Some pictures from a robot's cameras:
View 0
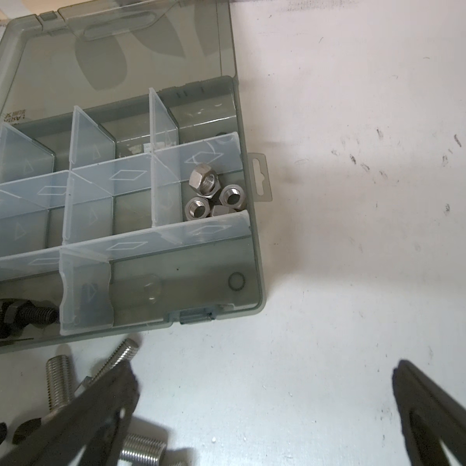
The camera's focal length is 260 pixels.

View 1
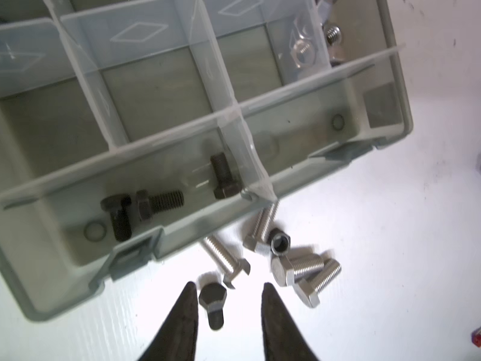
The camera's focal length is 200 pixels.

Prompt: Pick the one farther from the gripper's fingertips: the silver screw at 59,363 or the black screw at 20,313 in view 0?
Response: the black screw

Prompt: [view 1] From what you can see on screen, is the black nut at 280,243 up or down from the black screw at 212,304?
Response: up

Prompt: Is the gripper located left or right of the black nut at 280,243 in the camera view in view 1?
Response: left

